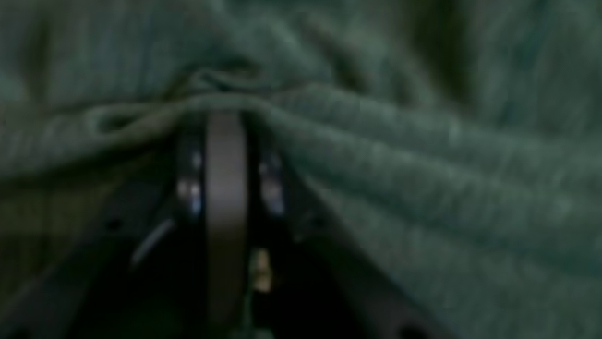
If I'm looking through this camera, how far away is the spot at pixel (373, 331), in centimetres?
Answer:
6.6
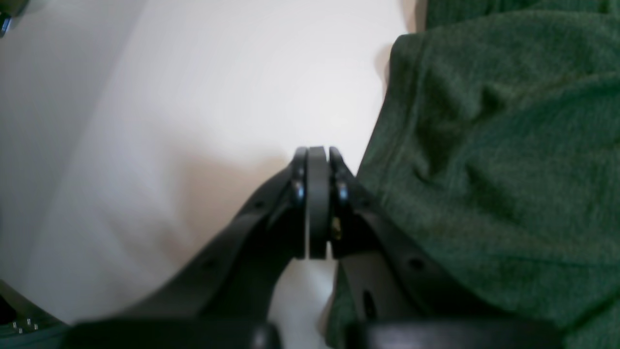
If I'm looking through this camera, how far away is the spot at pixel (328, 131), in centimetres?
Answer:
19.1
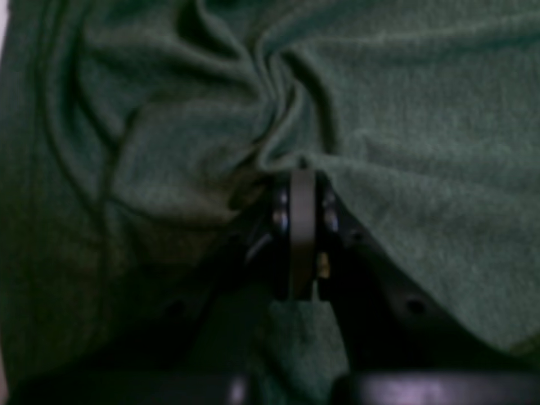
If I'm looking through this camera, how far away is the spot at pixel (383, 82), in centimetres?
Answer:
12.9
